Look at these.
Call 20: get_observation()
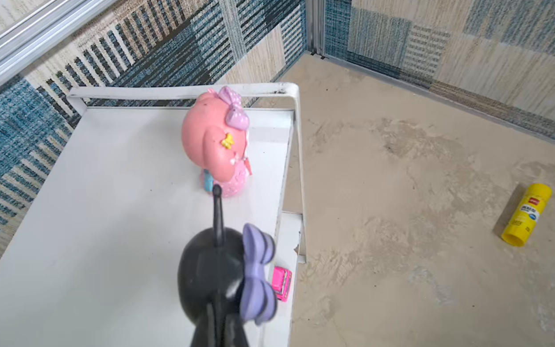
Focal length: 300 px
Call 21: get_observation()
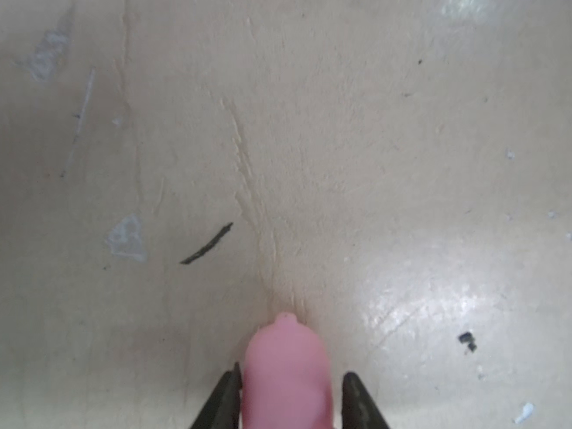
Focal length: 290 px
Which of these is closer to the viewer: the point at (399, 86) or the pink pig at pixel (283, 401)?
pink pig at pixel (283, 401)
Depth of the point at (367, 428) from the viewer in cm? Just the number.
6.7
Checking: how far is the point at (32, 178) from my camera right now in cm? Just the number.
11.6
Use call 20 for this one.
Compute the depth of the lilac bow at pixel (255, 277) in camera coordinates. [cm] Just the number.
10.4
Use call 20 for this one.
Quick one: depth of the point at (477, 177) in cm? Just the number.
55.8
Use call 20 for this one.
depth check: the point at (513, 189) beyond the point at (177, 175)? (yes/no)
Yes.
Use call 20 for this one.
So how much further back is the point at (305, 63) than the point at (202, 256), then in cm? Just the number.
64.0
